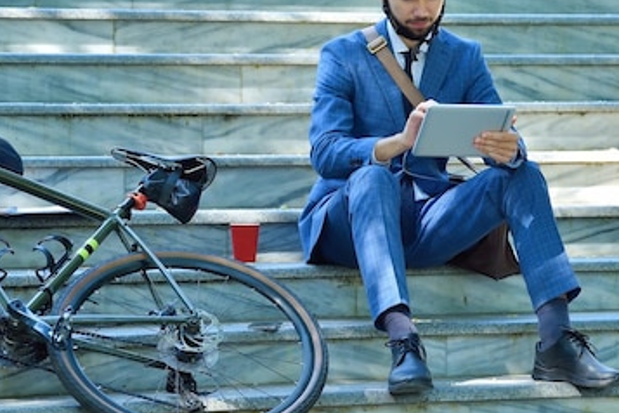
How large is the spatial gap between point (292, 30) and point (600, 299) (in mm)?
2831

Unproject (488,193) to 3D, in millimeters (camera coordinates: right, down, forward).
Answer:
(530, -39, 8965)

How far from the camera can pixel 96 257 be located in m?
9.64

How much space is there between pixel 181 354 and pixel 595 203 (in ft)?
8.76

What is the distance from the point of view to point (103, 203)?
10.4 m

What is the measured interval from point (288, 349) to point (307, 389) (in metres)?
0.64

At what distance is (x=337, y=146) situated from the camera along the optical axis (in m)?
9.20

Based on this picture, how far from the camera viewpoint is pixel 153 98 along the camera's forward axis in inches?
454

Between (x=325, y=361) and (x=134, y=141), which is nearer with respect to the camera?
(x=325, y=361)

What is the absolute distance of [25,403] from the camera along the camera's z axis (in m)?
8.27

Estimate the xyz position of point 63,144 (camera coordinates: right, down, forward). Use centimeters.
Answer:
(-88, -22, 1079)

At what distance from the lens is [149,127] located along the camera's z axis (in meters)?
11.0

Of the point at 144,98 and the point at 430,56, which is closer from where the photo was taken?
the point at 430,56

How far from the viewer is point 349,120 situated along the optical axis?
9455mm

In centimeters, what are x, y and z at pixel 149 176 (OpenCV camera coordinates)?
(-46, -9, 875)

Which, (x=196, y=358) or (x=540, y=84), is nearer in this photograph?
(x=196, y=358)

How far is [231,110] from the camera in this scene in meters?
11.0

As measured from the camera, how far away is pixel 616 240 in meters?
10.3

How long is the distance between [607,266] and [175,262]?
5.56 ft

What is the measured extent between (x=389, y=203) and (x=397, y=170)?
2.30 ft

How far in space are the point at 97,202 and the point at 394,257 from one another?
1919 mm
